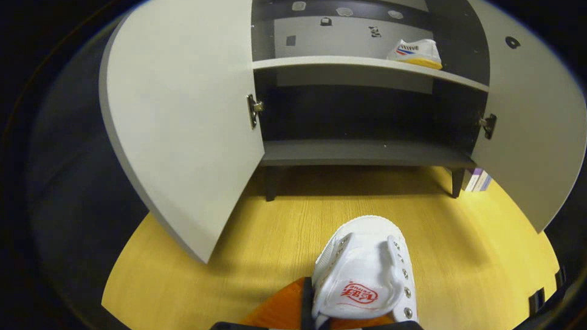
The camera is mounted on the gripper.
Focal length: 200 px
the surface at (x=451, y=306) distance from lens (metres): 0.14
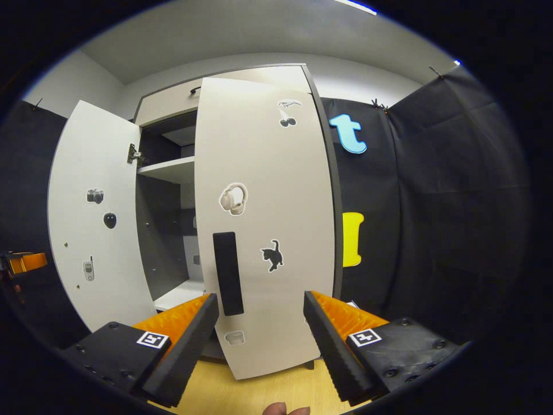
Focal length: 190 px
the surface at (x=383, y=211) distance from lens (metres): 0.93
